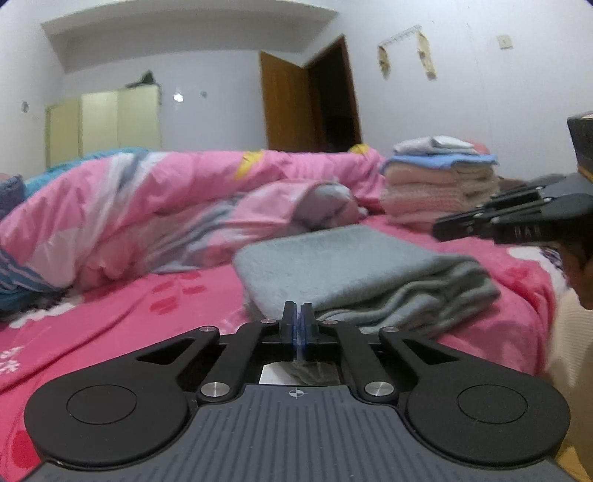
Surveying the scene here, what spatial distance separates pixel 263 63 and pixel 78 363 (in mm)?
2716

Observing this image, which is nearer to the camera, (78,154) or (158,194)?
(158,194)

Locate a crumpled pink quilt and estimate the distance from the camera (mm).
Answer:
[148,208], 507 mm

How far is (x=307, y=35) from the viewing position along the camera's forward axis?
8.100ft

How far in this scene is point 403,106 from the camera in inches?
66.89

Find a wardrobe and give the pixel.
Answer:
[104,122]

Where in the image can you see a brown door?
[285,108]

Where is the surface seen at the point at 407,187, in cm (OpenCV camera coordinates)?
(28.2, -14.5, 66.5)

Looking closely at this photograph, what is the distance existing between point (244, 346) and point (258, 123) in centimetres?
288.3

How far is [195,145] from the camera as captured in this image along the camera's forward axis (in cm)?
242.5

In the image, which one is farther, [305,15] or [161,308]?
[305,15]

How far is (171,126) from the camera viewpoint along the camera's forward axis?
229.5cm

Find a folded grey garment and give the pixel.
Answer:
[356,271]

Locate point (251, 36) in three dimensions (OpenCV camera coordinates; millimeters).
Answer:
(-515, -2298, 2394)

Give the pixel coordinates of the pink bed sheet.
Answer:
[130, 315]

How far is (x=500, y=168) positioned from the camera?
1.18m

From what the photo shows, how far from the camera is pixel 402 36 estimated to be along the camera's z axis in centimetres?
146.2

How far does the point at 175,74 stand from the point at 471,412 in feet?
9.99

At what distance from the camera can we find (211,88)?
93.72 inches

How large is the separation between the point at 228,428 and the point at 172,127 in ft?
9.17

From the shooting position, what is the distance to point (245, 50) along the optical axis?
2.43m

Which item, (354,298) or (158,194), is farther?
(158,194)
